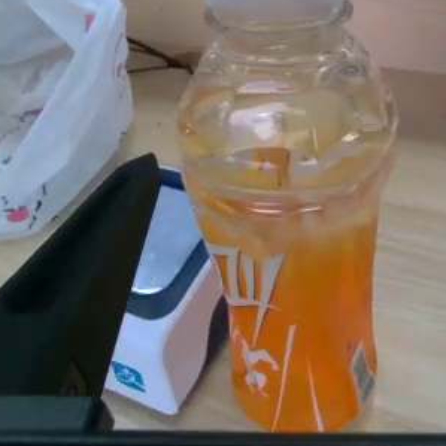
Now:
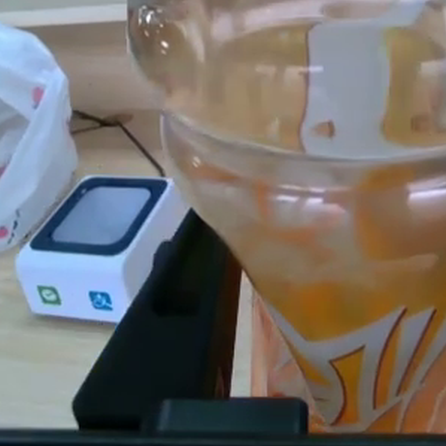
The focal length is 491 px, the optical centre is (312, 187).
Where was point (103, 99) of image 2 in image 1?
[174, 31]
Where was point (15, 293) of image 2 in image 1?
hidden
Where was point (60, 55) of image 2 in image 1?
out of view
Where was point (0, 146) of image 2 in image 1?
[46, 82]
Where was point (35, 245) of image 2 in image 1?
hidden
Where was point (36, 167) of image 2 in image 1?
[71, 132]
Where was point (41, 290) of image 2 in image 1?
hidden
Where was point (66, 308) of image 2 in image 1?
hidden
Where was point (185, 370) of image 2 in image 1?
on the gripper
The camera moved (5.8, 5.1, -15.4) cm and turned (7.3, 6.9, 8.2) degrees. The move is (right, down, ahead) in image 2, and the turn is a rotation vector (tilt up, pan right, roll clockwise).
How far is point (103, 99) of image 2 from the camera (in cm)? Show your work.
Same point in image 1: (174, 31)
Lens distortion: small
With the camera's turn undone = (174, 31) rotated by (-7.3, -6.9, -8.2) degrees = (96, 118)
Disparity in y = 118 - 99 = 19 px
Pixels from centre = 118 - 187 = -69 px
Depth = (focal length * move down - pixels from centre * move ahead) / disparity = (491 * 5.1 - (-69) * (-15.4)) / 19 = (2504.1 - 1062.6) / 19 = 1441.5 / 19 = 75.9 cm
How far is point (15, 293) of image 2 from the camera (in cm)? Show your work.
Same point in image 1: hidden, so can't triangulate
Estimated depth ~ 43.6 cm
